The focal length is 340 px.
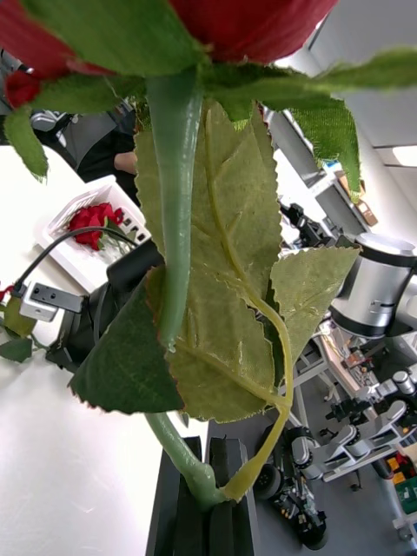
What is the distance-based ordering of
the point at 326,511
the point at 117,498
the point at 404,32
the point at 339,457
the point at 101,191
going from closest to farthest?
the point at 117,498 → the point at 101,191 → the point at 339,457 → the point at 326,511 → the point at 404,32

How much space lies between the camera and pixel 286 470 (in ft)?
7.20

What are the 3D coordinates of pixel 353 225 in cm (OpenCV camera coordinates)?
(229.4, -82.8, 531.7)

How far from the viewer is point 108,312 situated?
39.5 cm

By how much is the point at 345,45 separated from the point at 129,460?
5.35m

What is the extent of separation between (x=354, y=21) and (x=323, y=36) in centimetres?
69.1

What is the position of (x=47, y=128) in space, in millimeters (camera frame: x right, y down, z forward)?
(-956, -903, 2027)

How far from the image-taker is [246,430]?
96.78 inches

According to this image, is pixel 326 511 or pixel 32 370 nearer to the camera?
pixel 32 370

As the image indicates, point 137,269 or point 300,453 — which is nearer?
point 137,269

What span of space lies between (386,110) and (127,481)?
17.569 feet

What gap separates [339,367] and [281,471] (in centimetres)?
98.0

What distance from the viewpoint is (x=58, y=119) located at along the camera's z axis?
2004 mm

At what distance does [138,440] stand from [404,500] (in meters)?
4.98

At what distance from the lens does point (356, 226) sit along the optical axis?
5315mm

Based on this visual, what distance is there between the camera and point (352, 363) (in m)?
2.94

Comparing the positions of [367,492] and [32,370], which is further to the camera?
[367,492]

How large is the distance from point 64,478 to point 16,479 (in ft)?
0.20

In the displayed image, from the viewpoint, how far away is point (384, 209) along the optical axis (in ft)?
17.54

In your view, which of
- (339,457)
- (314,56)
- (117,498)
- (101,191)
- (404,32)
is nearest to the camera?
(117,498)

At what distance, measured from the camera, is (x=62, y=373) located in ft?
1.65

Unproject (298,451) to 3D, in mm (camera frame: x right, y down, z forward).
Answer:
(625, 1182, 2305)

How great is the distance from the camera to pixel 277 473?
2.04 metres
